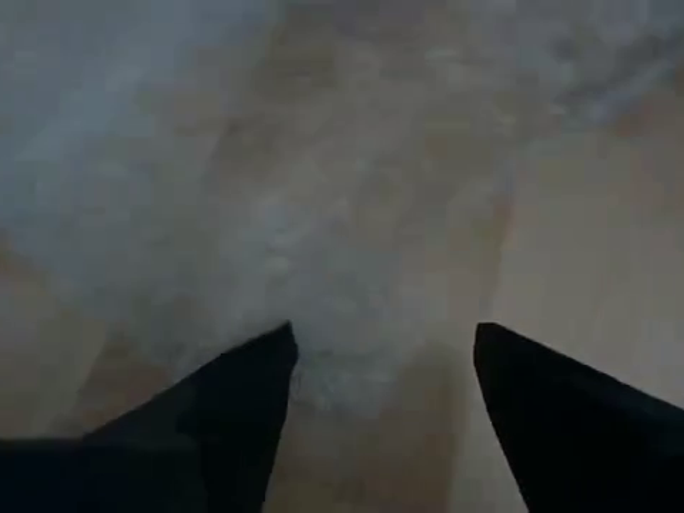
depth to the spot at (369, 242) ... 0.115 m
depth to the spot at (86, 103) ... 0.109 m
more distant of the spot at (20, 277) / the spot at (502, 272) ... The spot at (502, 272)
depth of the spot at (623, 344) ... 0.121 m
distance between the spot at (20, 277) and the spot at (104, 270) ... 0.016 m
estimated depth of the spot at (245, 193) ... 0.112 m
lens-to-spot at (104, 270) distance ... 0.099 m
